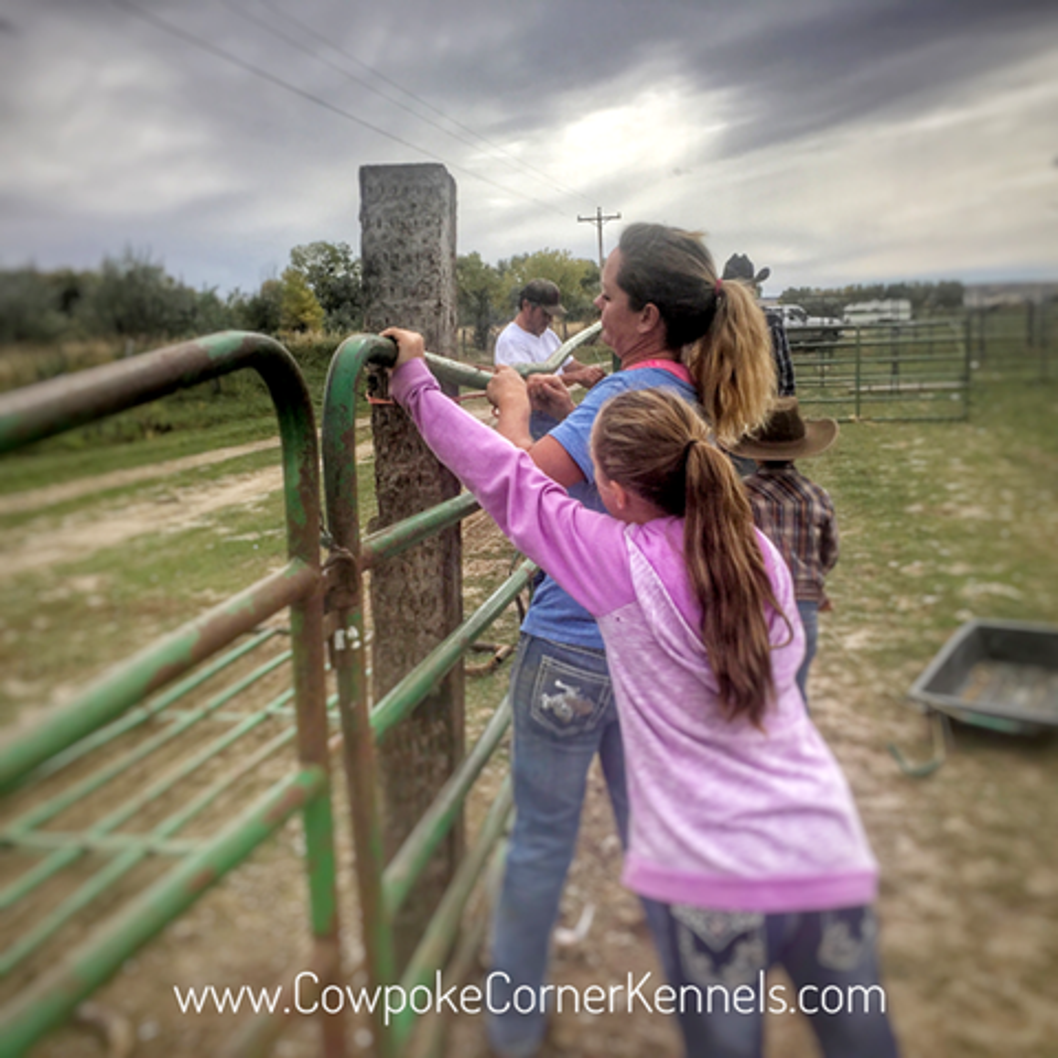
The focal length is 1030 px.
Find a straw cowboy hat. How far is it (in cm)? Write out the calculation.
Position in the image: (787, 435)
Edges: (728, 450), (836, 426)
Size in pixels = √((836 − 728)² + (450 − 426)²) = 111 px
Real size ≈ 30.0 cm
Distance from the camera = focal length × real size / size in pixels = 1030 × 30.0 / 111 = 278.4 cm
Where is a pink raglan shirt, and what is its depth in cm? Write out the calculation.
Position in the image: (671, 699)
Edges: (419, 360), (825, 907)
Size in pixels = √((825 − 419)² + (907 − 360)²) = 681 px
Real size ≈ 108.7 cm
Distance from the camera = focal length × real size / size in pixels = 1030 × 108.7 / 681 = 164.4 cm
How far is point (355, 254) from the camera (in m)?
2.149
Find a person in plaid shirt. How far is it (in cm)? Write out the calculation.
Position in the image: (794, 510)
Edges: (779, 400), (807, 702)
Size in pixels = √((807 − 779)² + (702 − 400)²) = 303 px
Real size ≈ 82.2 cm
Distance from the camera = focal length × real size / size in pixels = 1030 × 82.2 / 303 = 279.4 cm
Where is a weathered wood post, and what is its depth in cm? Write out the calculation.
Position in the image: (406, 490)
Edges: (406, 166), (406, 959)
Size in pixels = 959 − 166 = 793 px
Real size ≈ 166.0 cm
Distance from the camera = focal length × real size / size in pixels = 1030 × 166.0 / 793 = 215.6 cm
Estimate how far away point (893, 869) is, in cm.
283.2
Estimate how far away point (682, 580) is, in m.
1.701
